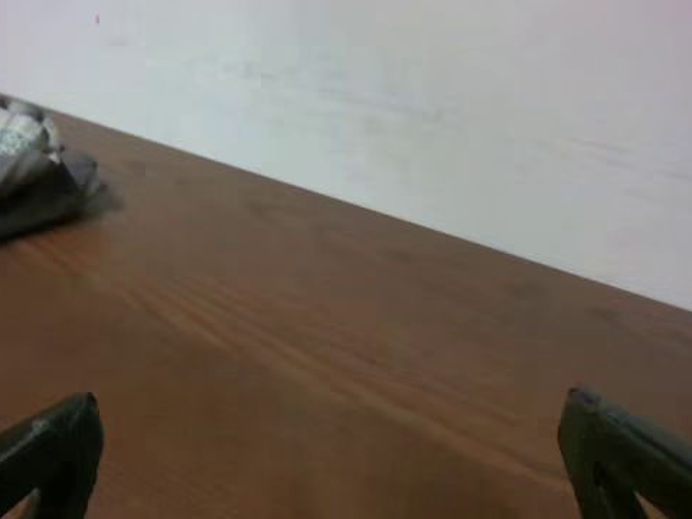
(1) Depth-wise, the point at <548, 87> or the point at <19, 460>: which comes first?
Solution: The point at <19, 460>
(2) Depth-wise, the point at <218, 268> or the point at <466, 188>: which comes first?
Solution: The point at <218, 268>
(3) Depth-wise, the point at <382, 94> or the point at <658, 137>: which comes first?
Solution: The point at <658, 137>
(4) Please tell me the depth of the point at <376, 299> as seen from the camera. Roughly is fine.
Solution: Approximately 46cm
